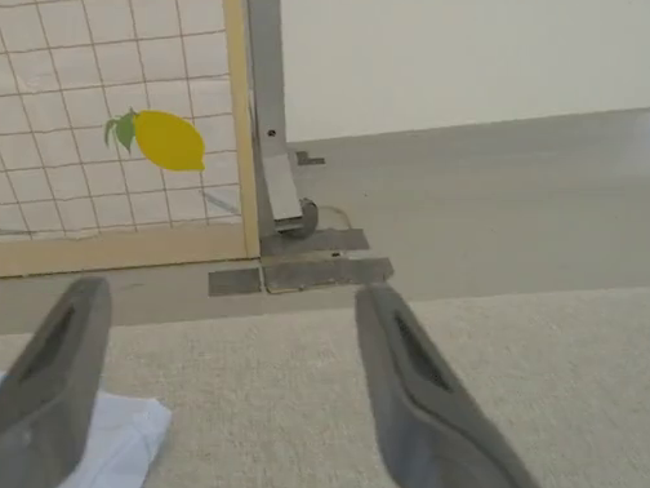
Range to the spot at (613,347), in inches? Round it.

13 in

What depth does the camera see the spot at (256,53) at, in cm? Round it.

89 cm

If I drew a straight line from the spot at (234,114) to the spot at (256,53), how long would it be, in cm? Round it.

18 cm

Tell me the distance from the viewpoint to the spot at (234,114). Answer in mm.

753 mm

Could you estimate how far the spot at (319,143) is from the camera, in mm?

1035 mm

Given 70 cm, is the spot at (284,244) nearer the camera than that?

no

